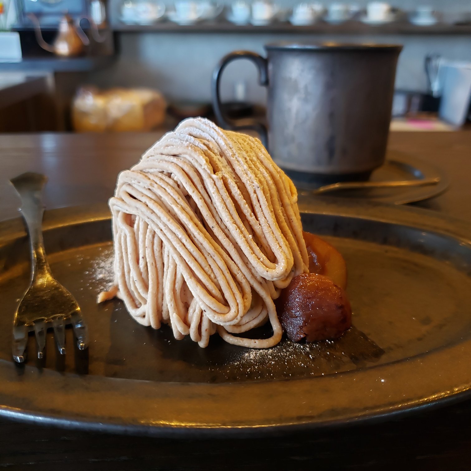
<question>Measure the width of the candied chestnut seen at [313, 309] from the image. Tell me briefly.</question>
<answer>About 2.9 centimetres across.</answer>
<question>the gray ceramic mug seen at [322, 106] broader than 20 centimetres
True or false?</question>
<answer>False</answer>
<question>I want to know how far the metal fork seen at [42, 284] is from the candied chestnut seen at [313, 309]. Tell me briefly.</question>
<answer>~11.1 centimetres</answer>
<question>Is it the brown ceramic plate seen at [398, 173] or the gray ceramic mug seen at [322, 106] that's farther from the camera? Tell me briefly.</question>
<answer>The brown ceramic plate is farther.</answer>
